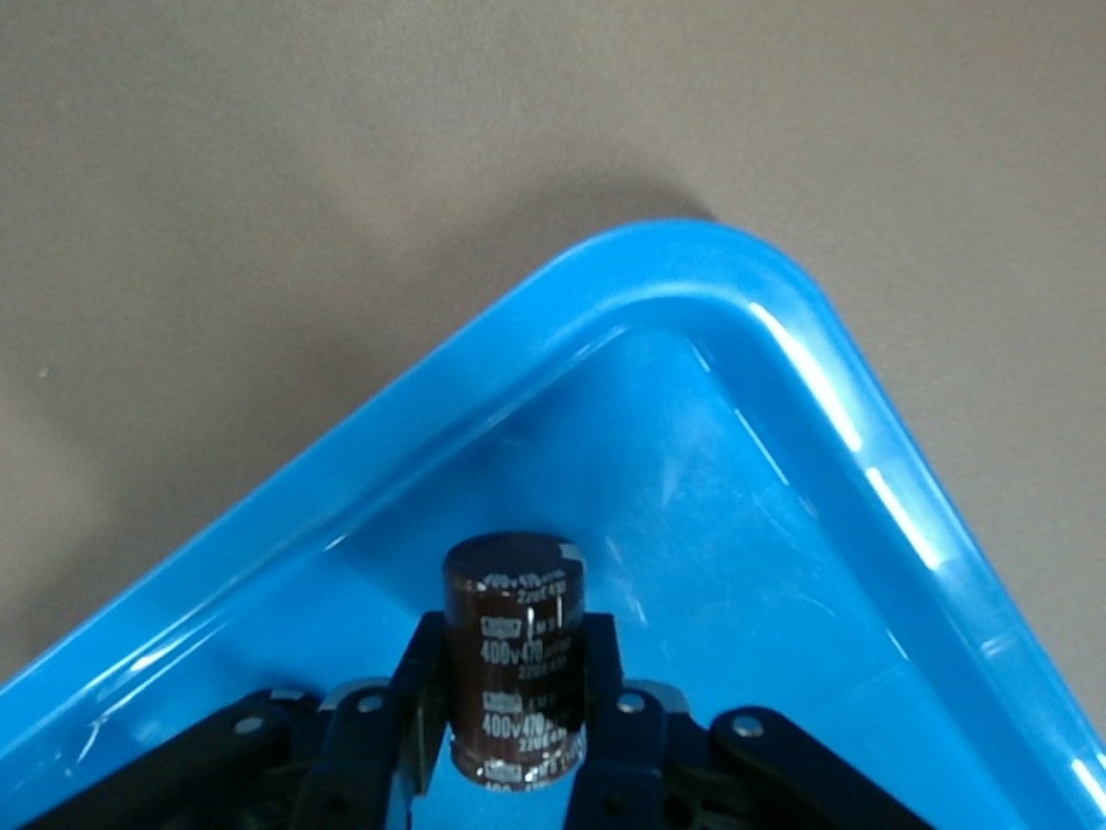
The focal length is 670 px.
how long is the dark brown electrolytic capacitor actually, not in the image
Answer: 52 mm.
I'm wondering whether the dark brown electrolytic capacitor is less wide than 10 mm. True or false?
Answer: false
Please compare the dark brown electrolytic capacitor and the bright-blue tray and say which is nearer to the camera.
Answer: The dark brown electrolytic capacitor is nearer the lens.
